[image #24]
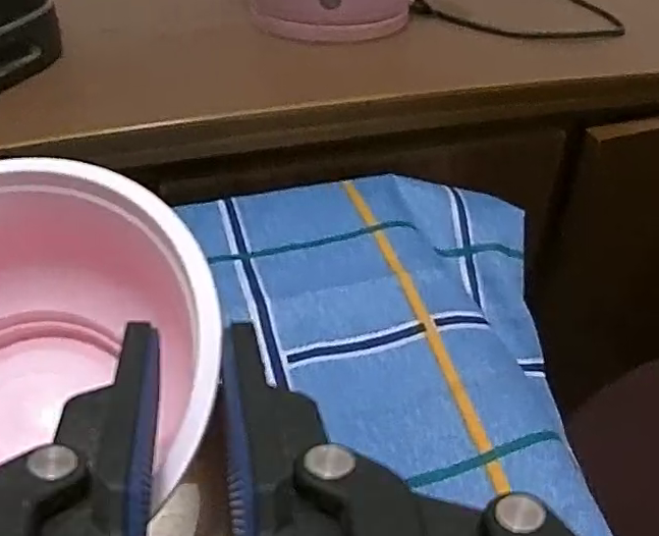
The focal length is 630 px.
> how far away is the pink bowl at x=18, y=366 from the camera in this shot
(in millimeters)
170
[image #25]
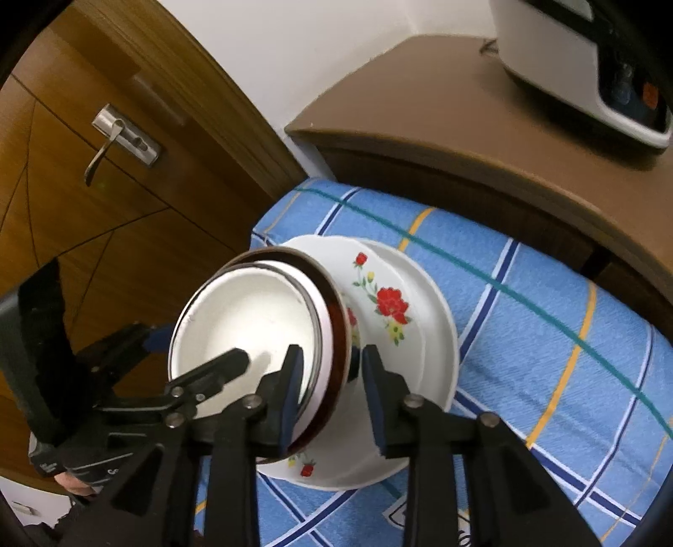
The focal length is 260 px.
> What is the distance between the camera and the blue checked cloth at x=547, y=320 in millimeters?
125
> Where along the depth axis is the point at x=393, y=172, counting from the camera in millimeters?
243
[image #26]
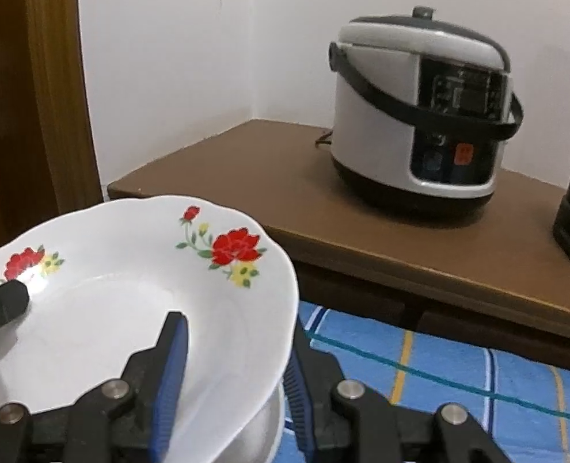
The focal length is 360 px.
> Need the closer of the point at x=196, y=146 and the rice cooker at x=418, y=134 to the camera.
rice cooker at x=418, y=134
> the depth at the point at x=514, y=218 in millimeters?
383
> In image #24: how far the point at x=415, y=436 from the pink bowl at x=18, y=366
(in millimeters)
171
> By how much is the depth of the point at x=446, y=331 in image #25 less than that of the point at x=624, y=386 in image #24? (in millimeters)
315
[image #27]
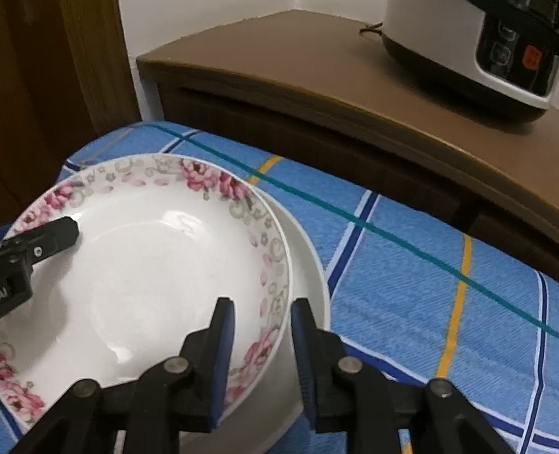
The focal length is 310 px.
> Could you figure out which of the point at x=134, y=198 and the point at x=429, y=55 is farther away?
point at x=429, y=55
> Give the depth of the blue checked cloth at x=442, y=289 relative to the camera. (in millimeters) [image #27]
165
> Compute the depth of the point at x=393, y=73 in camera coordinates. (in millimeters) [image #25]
249
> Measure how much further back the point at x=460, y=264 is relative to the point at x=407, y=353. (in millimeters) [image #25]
32
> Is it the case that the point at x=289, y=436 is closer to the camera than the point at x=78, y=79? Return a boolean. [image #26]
True
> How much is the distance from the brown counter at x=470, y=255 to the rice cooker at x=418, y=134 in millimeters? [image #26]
123
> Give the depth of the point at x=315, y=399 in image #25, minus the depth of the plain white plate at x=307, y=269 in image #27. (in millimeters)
-62
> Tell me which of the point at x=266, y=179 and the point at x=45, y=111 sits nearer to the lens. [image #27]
point at x=266, y=179
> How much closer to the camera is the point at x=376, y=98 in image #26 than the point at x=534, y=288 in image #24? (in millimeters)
292
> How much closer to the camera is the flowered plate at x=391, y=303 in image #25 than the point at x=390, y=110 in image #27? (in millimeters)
63
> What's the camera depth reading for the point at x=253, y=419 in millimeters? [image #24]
94
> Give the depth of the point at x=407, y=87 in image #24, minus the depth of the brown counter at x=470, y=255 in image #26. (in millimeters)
115
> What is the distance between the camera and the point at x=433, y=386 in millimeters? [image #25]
147
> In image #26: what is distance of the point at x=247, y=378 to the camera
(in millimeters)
95
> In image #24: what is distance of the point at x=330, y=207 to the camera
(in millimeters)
385
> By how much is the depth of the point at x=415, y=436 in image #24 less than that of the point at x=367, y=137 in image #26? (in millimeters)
65
